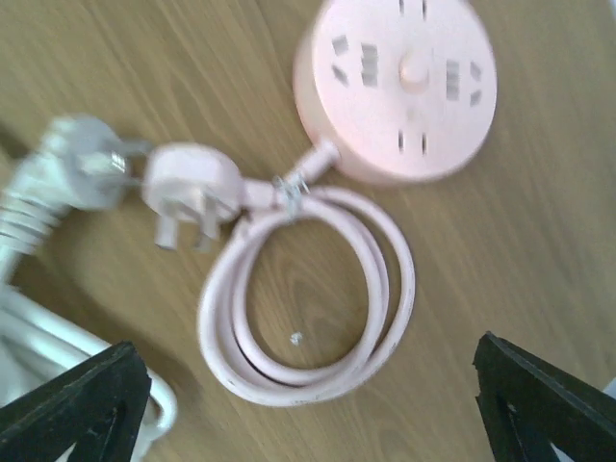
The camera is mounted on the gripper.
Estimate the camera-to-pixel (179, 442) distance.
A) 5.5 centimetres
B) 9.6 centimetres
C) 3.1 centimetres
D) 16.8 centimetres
D) 16.8 centimetres

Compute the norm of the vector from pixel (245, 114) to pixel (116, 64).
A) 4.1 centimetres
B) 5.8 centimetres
B) 5.8 centimetres

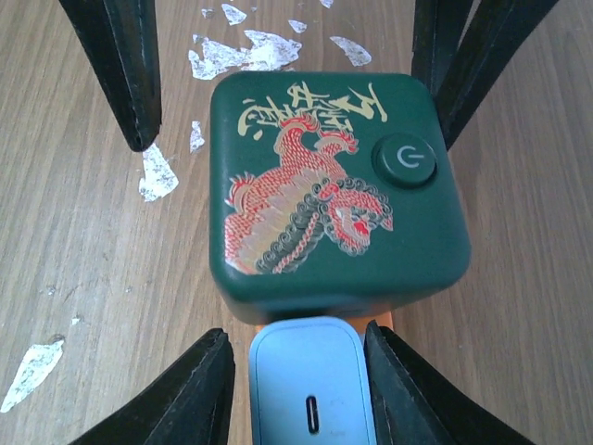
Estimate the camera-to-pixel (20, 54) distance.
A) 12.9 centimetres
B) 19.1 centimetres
B) 19.1 centimetres

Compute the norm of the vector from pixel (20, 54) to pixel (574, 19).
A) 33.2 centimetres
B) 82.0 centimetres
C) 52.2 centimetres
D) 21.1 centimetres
A) 33.2 centimetres

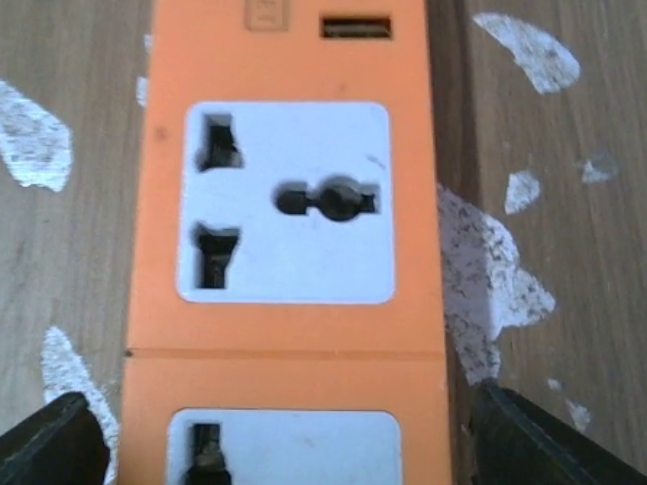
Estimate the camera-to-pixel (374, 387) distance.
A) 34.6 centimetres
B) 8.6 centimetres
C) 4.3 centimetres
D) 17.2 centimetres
B) 8.6 centimetres

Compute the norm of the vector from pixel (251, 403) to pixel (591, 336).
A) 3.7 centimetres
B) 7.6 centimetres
B) 7.6 centimetres

